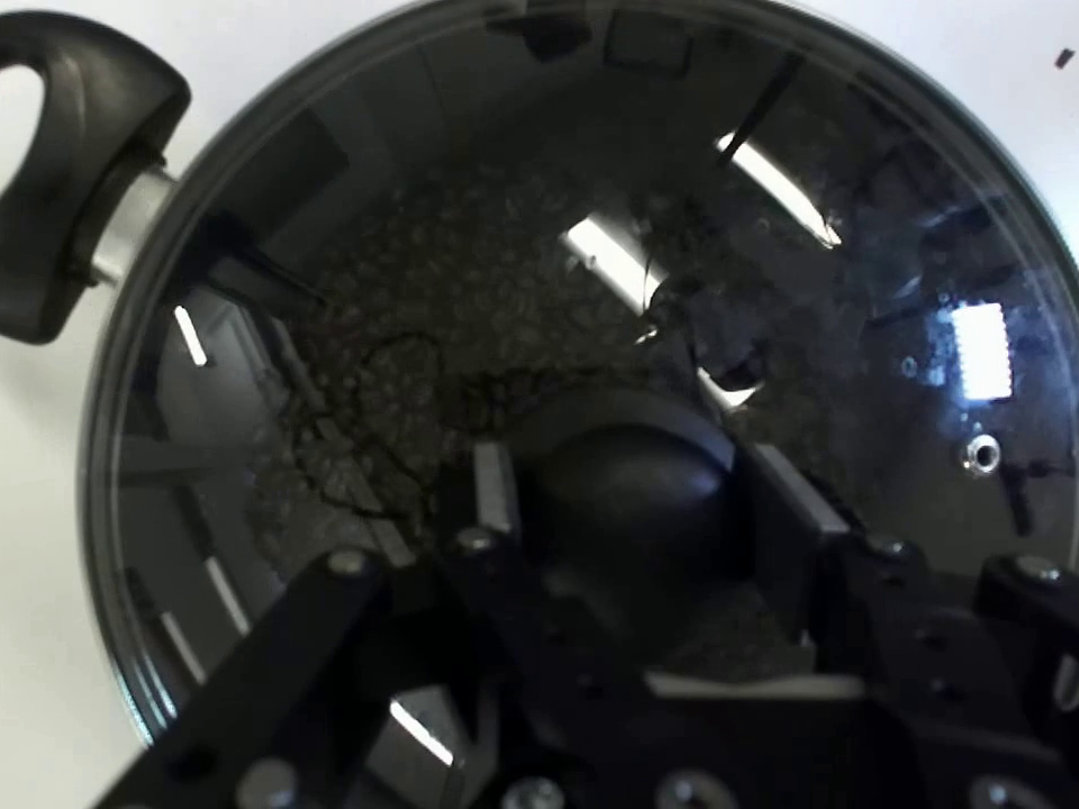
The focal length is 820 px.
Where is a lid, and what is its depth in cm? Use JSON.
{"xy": [581, 194], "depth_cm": 21.8}
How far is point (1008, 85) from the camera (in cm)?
30.4
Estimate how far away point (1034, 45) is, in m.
0.303
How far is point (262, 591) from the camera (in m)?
0.214
